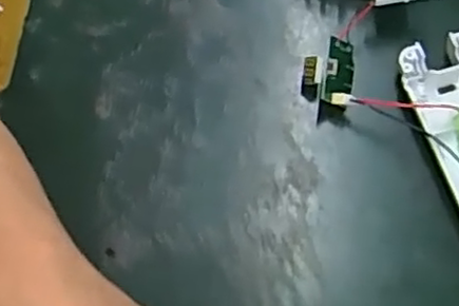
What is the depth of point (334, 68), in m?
0.316
